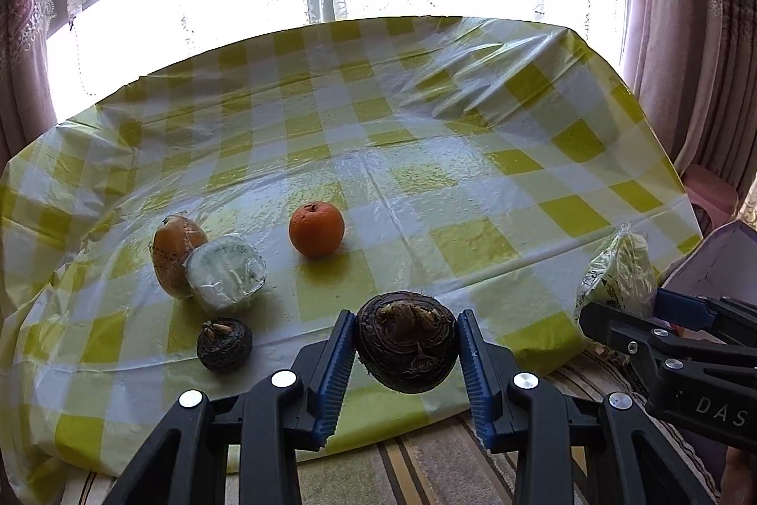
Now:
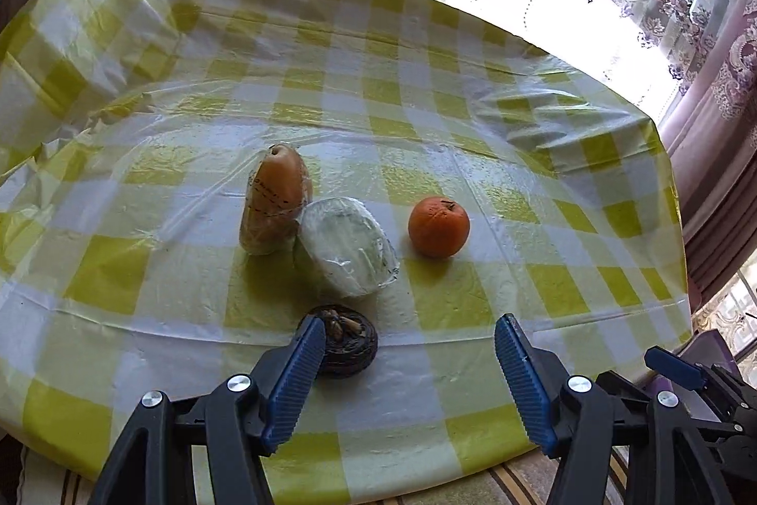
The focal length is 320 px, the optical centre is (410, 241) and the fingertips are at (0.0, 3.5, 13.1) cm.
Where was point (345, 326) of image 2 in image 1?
[216, 330]
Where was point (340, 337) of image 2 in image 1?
[213, 339]
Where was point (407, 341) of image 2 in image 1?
[288, 335]
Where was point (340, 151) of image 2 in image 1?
[255, 196]
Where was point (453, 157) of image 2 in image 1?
[363, 157]
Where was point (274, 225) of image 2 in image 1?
[173, 273]
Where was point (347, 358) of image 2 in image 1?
[220, 354]
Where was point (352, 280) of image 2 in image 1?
[222, 295]
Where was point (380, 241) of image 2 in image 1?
[251, 258]
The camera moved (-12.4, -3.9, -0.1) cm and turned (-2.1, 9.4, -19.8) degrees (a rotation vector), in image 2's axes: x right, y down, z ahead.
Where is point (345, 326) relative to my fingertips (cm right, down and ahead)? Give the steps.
Same point in image 1: (216, 330)
Lens distortion: too large to triangulate
Depth ~ 14.6 cm
Right of the camera ~ -3.1 cm
Down from the camera ~ 4.0 cm
From the fingertips = (right, down, depth) - fingertips = (-3.1, 4.0, 14.6) - (0.0, 3.5, 13.1) = (-3.1, 0.5, 1.5) cm
Between the fingers? maybe
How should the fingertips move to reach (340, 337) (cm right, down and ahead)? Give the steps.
Same point in image 1: (213, 339)
Lens distortion: too large to triangulate
Depth ~ 14.3 cm
Right of the camera ~ -3.3 cm
Down from the camera ~ 4.5 cm
From the fingertips = (right, down, depth) - fingertips = (-3.3, 4.5, 14.3) - (0.0, 3.5, 13.1) = (-3.3, 1.0, 1.2) cm
Between the fingers? maybe
